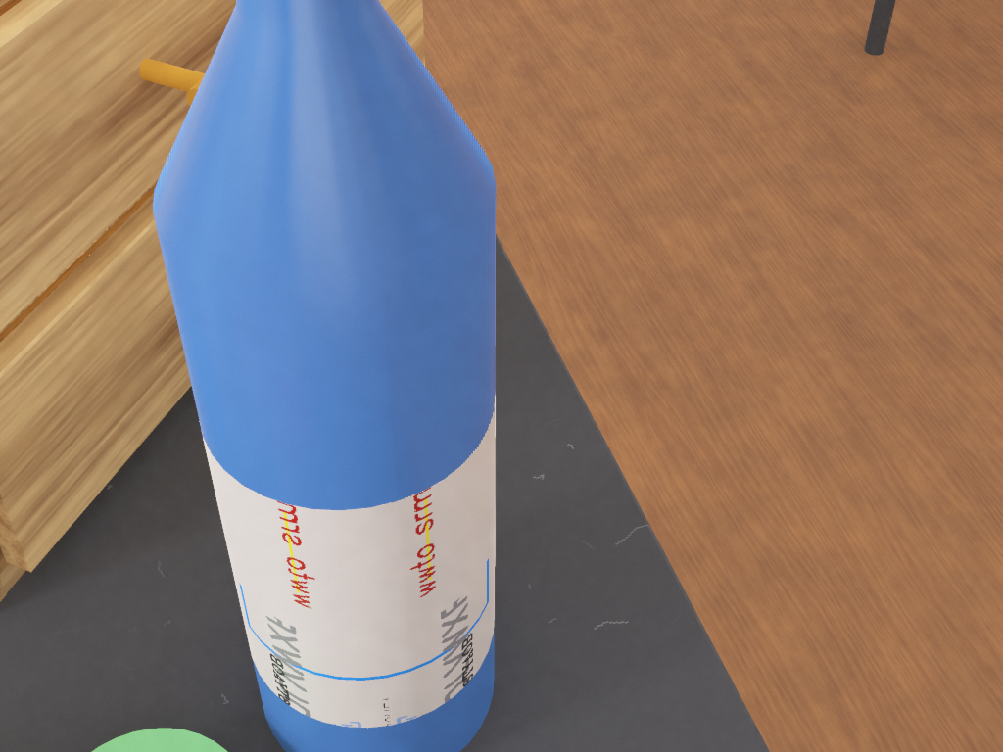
Question: From where this photo was taken, how far away is the spot at x=400, y=647, in cm?
Answer: ~42.7 centimeters

Question: How far is the spot at x=978, y=115 from where the picture was taken, in cm?
Answer: ~184.6 centimeters

Question: Determine the distance from the spot at x=506, y=541 to the spot at x=162, y=182. Give it in cm.
Answer: ~26.5 centimeters

Question: Straight-line distance, the spot at x=400, y=647 to the spot at x=736, y=565, in cm?
Answer: ~92.3 centimeters

Question: Depth to the spot at x=506, y=541, please. Give it in cm.
Answer: ~56.2 centimeters

Question: Which is further into the scene, the spot at x=447, y=610 or the spot at x=550, y=113?
Answer: the spot at x=550, y=113

